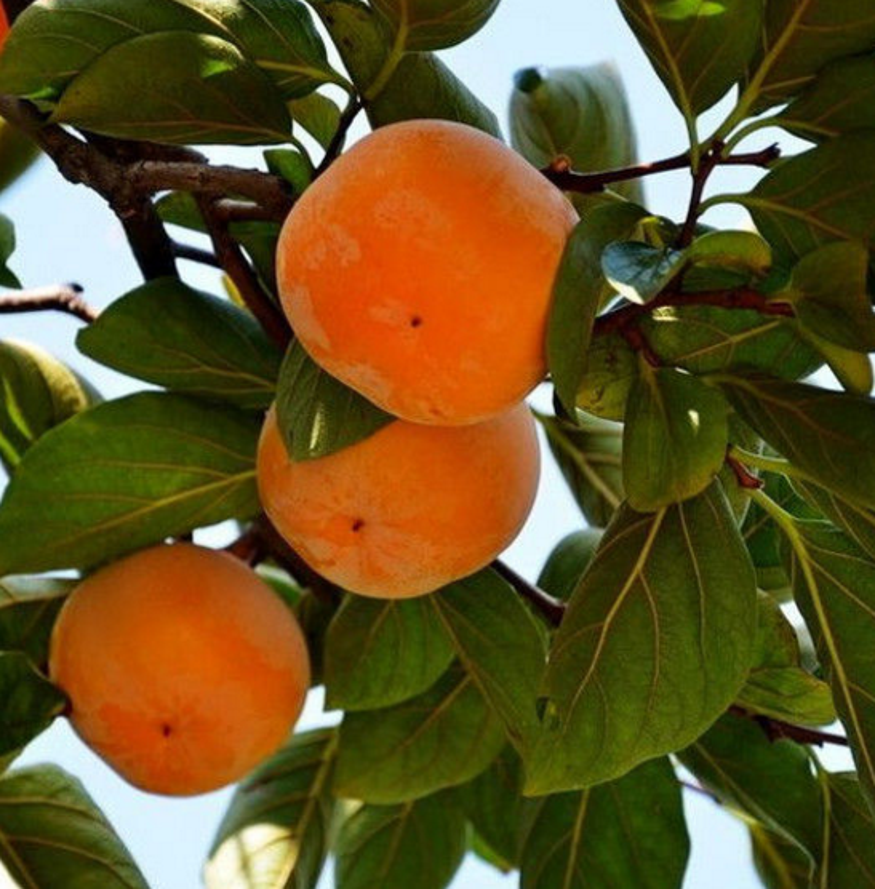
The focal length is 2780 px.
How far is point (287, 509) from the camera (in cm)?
74.3
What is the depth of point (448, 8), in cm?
69.4
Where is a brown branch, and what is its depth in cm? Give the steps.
Position in the image: (531, 593)
Opposite edges: (493, 562), (562, 617)
Apparent size = sqrt((562 - 493)**2 + (617 - 562)**2) = 88 px
Physical size ~ 2.7 cm
Depth = focal length * physical size / apparent size = 2780 * 2.7 / 88 = 85.3 cm
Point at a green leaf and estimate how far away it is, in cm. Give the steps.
Position in the image: (648, 643)
Opposite edges: (555, 790), (725, 499)
Apparent size = sqrt((725 - 555)**2 + (790 - 499)**2) = 337 px
Physical size ~ 8.7 cm
Depth = focal length * physical size / apparent size = 2780 * 8.7 / 337 = 71.8 cm
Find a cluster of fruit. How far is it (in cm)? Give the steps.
Position in the image: (371, 506)
Opposite edges: (136, 784), (525, 165)
Apparent size = sqrt((525 - 136)**2 + (784 - 165)**2) = 731 px
Physical size ~ 19.0 cm
Depth = focal length * physical size / apparent size = 2780 * 19.0 / 731 = 72.3 cm
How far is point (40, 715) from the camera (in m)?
0.780
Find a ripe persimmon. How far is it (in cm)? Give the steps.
Position in the image: (427, 271)
Opposite edges: (415, 120), (440, 424)
Apparent size = sqrt((440 - 415)**2 + (424 - 120)**2) = 305 px
Physical size ~ 7.1 cm
Depth = focal length * physical size / apparent size = 2780 * 7.1 / 305 = 64.7 cm
